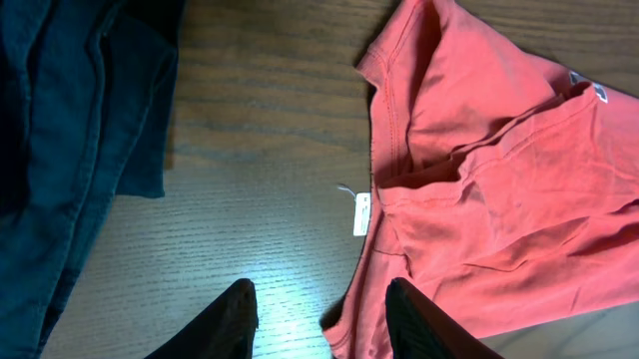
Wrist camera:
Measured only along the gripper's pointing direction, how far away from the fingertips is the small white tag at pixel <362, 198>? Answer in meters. 0.136 m.
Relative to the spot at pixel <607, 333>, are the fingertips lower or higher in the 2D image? Higher.
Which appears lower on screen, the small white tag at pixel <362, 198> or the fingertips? The fingertips.
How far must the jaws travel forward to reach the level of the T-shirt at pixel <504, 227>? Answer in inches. 6.1 in.
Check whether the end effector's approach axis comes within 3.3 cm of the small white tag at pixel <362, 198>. Nope.
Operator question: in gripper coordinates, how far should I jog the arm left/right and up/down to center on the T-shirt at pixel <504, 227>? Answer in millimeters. 154 mm to the right, 83 mm down.
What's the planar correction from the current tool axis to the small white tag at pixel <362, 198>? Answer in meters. 0.030 m to the right, 0.044 m down.
